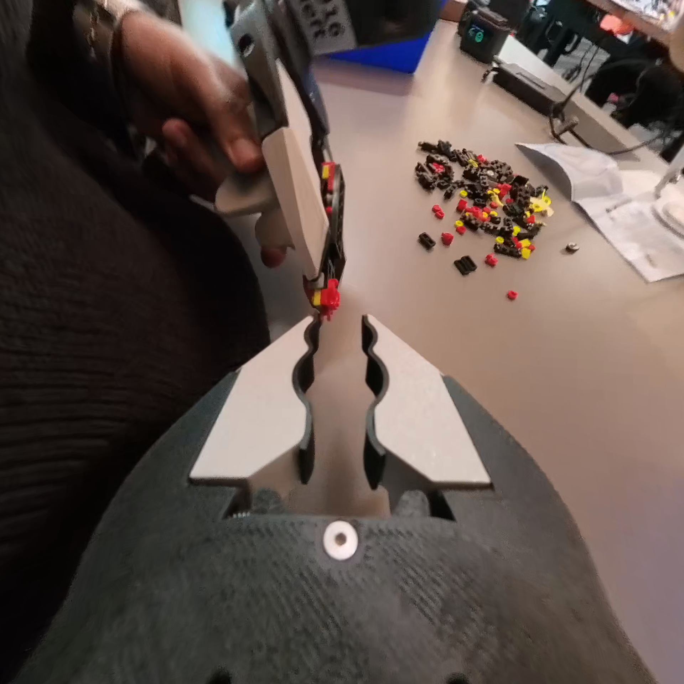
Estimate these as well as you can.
Comparing how far the black box located at (481,33) and the paper booklet located at (610,207) are from the camera, the nearer is the paper booklet.
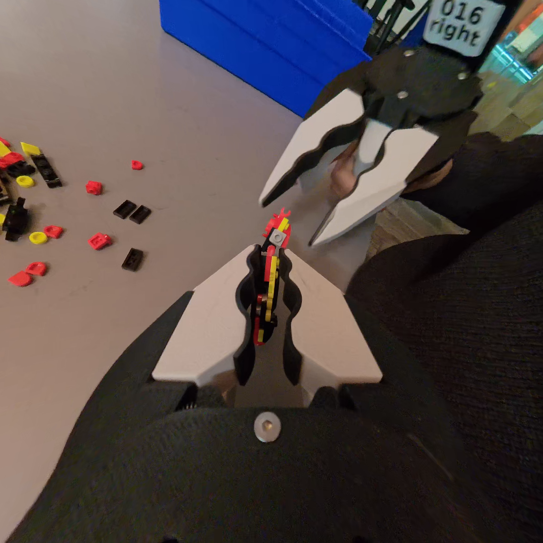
Comparing how far the spot at pixel (266,378) and the grey table located at (147,88) are from the camera, the nearer is the spot at pixel (266,378).
